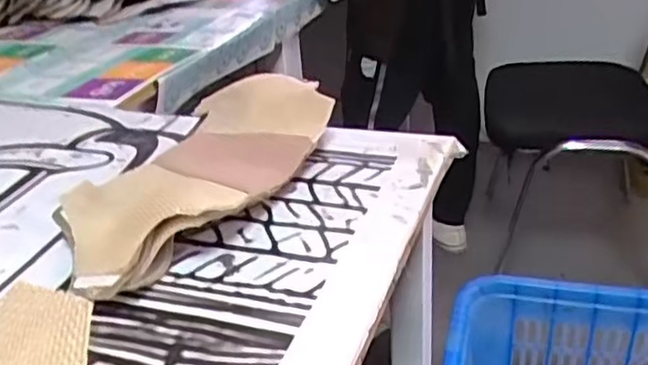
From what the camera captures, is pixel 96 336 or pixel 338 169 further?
pixel 338 169

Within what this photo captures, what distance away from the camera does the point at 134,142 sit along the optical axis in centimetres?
72.0

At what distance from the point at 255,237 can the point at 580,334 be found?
76.1cm

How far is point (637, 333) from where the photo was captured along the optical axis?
1.018 m

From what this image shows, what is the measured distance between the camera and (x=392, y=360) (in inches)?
28.40

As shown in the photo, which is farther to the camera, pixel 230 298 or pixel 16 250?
pixel 16 250

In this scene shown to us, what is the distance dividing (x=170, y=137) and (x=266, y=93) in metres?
0.127

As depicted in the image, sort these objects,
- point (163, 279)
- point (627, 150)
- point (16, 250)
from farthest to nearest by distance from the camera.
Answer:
point (627, 150)
point (16, 250)
point (163, 279)

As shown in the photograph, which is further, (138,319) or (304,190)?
(304,190)

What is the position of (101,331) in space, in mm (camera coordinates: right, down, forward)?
(-145, 97, 429)

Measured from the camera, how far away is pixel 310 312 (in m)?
0.425

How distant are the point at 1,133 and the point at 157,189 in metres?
0.368

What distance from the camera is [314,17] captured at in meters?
1.572

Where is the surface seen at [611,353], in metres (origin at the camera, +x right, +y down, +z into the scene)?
(0.474, 0.283, 1.049)

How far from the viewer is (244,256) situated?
48.8cm

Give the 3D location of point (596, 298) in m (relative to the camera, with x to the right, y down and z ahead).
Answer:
(0.441, 0.188, 1.031)

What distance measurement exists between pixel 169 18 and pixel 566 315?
2.988 ft

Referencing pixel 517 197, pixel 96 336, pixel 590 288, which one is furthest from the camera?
pixel 517 197

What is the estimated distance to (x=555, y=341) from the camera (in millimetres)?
1082

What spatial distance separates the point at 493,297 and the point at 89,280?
76.5cm

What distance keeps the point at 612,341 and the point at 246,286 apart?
2.641 feet

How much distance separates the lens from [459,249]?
1942 mm

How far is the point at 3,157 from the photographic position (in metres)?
0.702
